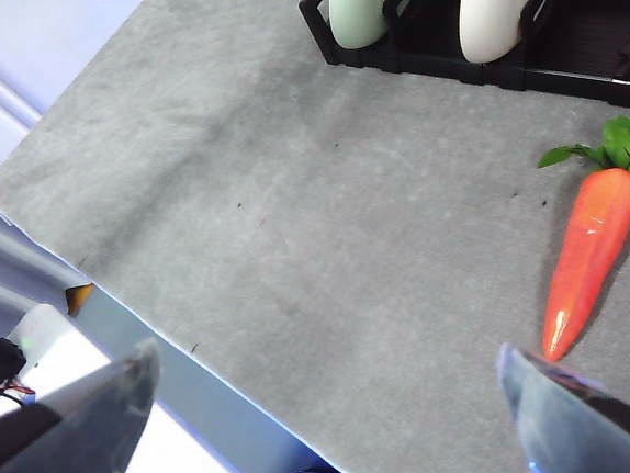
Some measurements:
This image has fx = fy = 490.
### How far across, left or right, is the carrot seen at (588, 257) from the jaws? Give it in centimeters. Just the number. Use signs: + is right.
+17

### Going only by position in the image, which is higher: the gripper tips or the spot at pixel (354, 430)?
the gripper tips

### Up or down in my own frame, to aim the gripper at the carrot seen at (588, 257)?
down

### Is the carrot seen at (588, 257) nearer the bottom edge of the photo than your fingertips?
no

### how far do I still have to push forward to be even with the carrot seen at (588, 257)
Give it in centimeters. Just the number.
19

